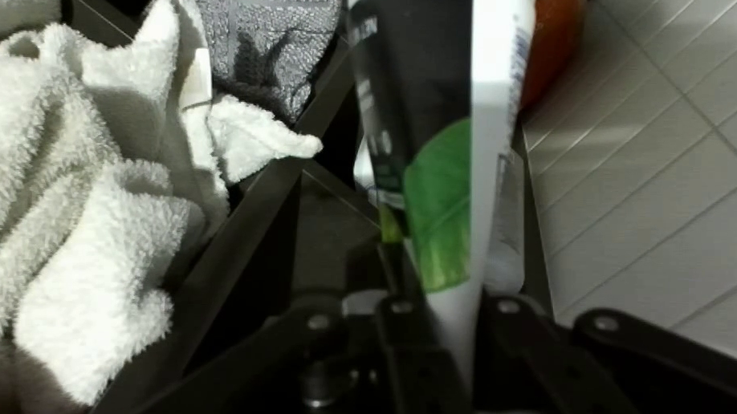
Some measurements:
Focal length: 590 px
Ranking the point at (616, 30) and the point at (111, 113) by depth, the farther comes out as the point at (616, 30).
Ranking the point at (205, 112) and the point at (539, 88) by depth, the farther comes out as the point at (539, 88).
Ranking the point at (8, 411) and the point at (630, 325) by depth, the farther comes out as the point at (8, 411).
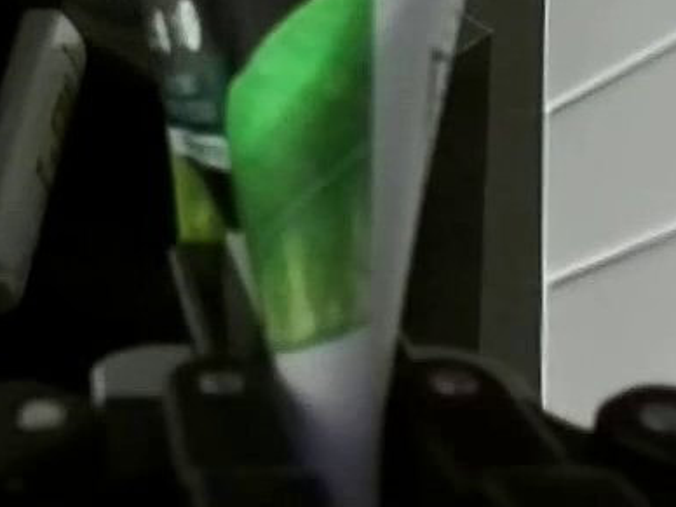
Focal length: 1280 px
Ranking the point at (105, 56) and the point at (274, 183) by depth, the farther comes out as the point at (105, 56).
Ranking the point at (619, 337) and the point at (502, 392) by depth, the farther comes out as the point at (619, 337).
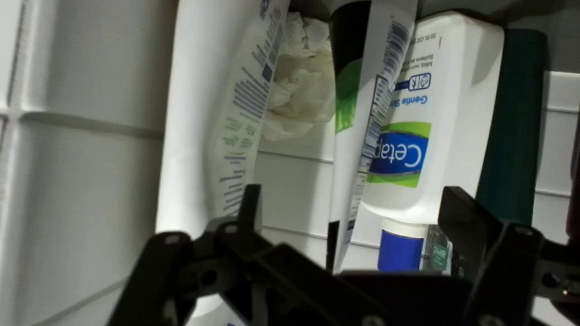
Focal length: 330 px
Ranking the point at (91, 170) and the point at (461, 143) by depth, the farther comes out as the point at (461, 143).
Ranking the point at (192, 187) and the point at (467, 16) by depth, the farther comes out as the point at (467, 16).
